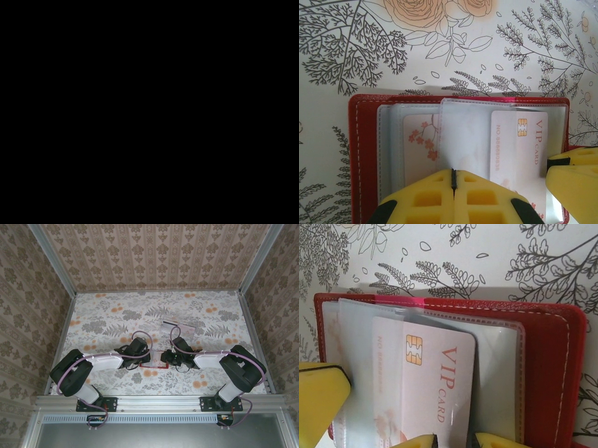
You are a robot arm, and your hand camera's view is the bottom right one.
Q1. To point the jaws dead-on at the VIP card at (438, 382), how much should they move horizontally and vertically in the gripper's frame? Answer in cm.
A1. Shift it 0.6 centimetres to the left and 2.1 centimetres up.

Q2. Quick check: fingertips to the VIP card at (438, 382), along the approach axis, how far? Answer in cm.
A2. About 1.0 centimetres along the axis.

